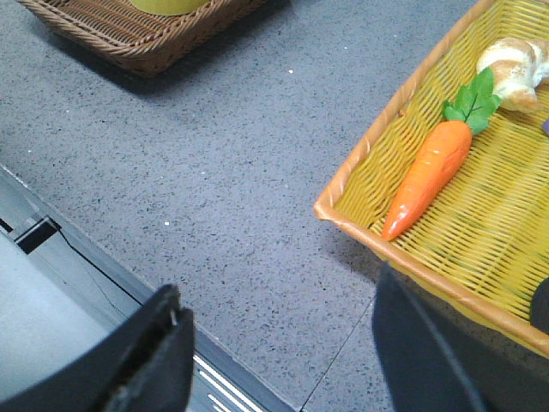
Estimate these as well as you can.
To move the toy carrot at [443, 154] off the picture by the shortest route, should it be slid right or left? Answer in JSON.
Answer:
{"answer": "right"}
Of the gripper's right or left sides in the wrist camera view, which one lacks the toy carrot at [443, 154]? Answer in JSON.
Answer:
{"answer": "left"}
